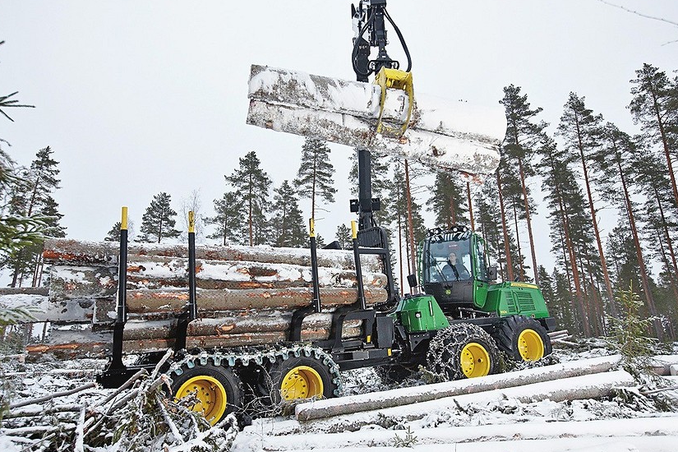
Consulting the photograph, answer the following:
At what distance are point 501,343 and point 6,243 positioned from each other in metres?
8.09

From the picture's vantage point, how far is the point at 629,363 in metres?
6.45

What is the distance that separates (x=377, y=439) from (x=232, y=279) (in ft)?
9.60

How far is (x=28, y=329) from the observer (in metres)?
14.2

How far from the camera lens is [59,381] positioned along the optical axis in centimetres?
932

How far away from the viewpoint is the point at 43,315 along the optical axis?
4833 millimetres

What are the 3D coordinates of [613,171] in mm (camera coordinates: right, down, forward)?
(15832, -3139, 24378)

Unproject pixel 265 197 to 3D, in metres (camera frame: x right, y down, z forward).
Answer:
(-5.11, -1.94, 28.61)

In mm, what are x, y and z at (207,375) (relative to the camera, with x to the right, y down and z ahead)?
(-1613, 1838, 5013)

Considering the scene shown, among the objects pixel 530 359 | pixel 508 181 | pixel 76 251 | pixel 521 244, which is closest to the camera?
pixel 76 251

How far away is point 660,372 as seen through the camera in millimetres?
7507

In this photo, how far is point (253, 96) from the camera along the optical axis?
18.7ft

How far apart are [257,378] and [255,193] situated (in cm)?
2322

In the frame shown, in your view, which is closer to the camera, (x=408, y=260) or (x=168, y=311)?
(x=168, y=311)

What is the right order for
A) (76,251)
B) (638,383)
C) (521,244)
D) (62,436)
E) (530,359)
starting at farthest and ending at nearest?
(521,244) > (530,359) > (638,383) > (76,251) > (62,436)

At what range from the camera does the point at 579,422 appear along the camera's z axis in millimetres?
3777

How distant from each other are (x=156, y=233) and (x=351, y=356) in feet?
91.9

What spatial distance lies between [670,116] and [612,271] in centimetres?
2725

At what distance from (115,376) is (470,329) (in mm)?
5831

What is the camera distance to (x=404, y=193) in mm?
25168

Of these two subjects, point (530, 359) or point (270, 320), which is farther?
point (530, 359)

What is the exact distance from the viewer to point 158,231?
1215 inches
